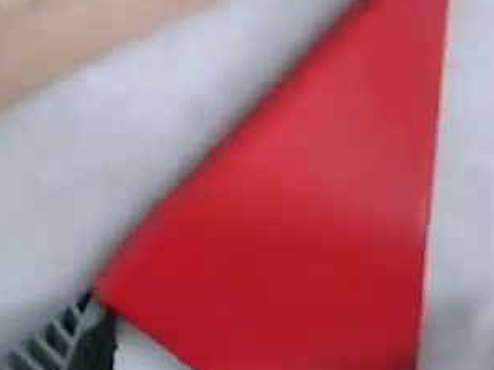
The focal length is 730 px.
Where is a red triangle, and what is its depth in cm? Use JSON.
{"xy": [273, 271], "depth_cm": 11.7}
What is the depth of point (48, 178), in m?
0.114
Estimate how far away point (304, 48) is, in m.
0.107
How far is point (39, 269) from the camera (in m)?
0.120
